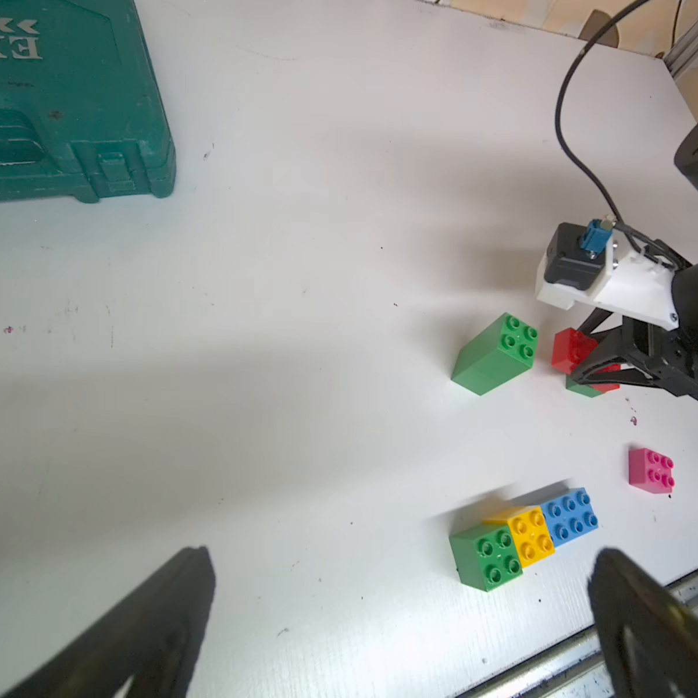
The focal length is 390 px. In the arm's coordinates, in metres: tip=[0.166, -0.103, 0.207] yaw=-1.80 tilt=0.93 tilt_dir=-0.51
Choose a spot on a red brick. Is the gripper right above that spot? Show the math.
Red brick: at (573, 349)
Spot straight below the gripper: (302, 545)
Offset right in the picture ~ 0.227 m
Offset up in the picture ~ 0.151 m
Picture right, in the arm's axes = (cos(yaw), sin(yaw)) = (cos(-1.80), sin(-1.80)) = (-0.227, -0.974)
Picture up, in the arm's axes = (-sin(yaw), cos(yaw)) = (0.974, -0.227)
Move = offset right * picture right + offset up * picture up = 0.227 * (-0.227, -0.974) + 0.151 * (0.974, -0.227) = (0.096, -0.255) m
Goal = tip + move = (0.166, -0.103) + (0.096, -0.255) = (0.262, -0.358) m
Length of the move = sqrt(0.096**2 + (-0.255)**2) = 0.272 m
Lined up (within 0.02 m)? 0.272 >= 0.02, so no
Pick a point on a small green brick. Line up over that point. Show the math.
Small green brick: at (584, 388)
Spot straight below the gripper: (302, 545)
Offset right in the picture ~ 0.252 m
Offset up in the picture ~ 0.126 m
Picture right, in the arm's axes = (cos(yaw), sin(yaw)) = (cos(-1.80), sin(-1.80)) = (-0.227, -0.974)
Picture up, in the arm's axes = (-sin(yaw), cos(yaw)) = (0.974, -0.227)
Move = offset right * picture right + offset up * picture up = 0.252 * (-0.227, -0.974) + 0.126 * (0.974, -0.227) = (0.066, -0.274) m
Goal = tip + move = (0.166, -0.103) + (0.066, -0.274) = (0.232, -0.377) m
Length of the move = sqrt(0.066**2 + (-0.274)**2) = 0.282 m
Lined up before moving (within 0.02 m)? 0.282 >= 0.02, so no
